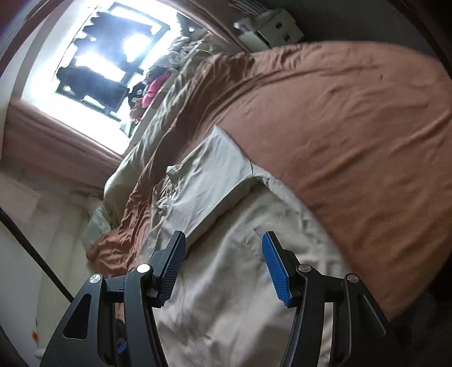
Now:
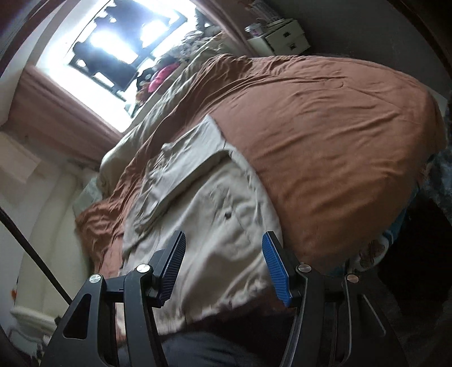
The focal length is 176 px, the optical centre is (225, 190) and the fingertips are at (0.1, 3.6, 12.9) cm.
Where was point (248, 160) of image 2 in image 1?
[292, 190]
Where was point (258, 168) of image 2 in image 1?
[309, 202]
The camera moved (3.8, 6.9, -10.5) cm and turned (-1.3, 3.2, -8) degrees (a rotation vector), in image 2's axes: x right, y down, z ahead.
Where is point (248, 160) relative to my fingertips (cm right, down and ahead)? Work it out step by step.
Match in image 1: (292, 190)
Lens distortion: small
Corrected for the turn = (292, 190) rotated by (1.3, -3.2, 8) degrees = (281, 195)
Disparity in y = 195 - 160 = 35 px
Pixels from centre = 195 - 190 = 5 px
Depth = (focal length * move down - pixels from centre * move ahead) / disparity = (176 * 6.9 - 5 * (-10.5)) / 35 = (1214.4 - (-52.5)) / 35 = 1266.9 / 35 = 36.2 cm
Right of the camera ~ 4.8 cm
Down from the camera ~ -6.3 cm
From the fingertips = (right, down, depth) - fingertips = (4.8, -6.3, 36.2) - (0.1, 3.6, 12.9) = (4.7, -9.9, 23.3) cm
Between the fingers? no
